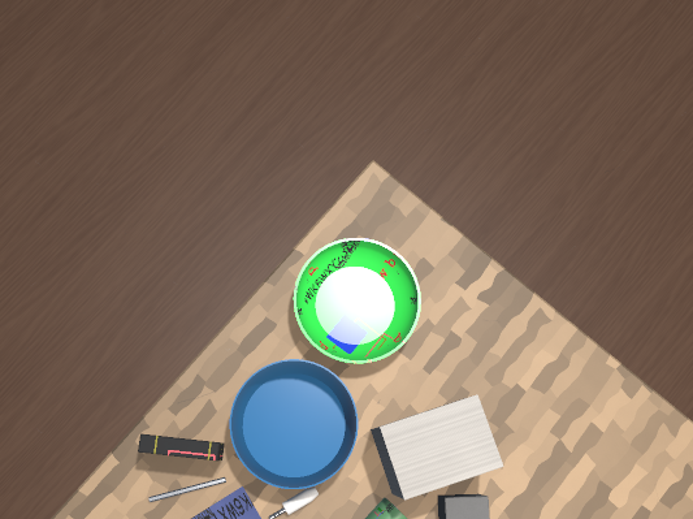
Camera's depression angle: 76°
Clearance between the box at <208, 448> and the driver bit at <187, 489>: 1.2 cm
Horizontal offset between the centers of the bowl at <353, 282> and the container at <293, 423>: 10.4 cm
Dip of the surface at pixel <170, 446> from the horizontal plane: 0°
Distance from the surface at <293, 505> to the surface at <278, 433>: 5.4 cm
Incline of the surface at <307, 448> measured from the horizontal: 0°
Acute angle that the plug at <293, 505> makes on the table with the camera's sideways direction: 31°
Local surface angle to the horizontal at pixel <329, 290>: 0°
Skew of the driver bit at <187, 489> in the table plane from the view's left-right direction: 15°
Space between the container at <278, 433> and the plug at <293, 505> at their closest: 0.7 cm
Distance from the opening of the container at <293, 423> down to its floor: 3.8 cm
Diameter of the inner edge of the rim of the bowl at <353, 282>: 9.2 cm
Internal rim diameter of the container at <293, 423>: 9.0 cm
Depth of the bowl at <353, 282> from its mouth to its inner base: 2.4 cm
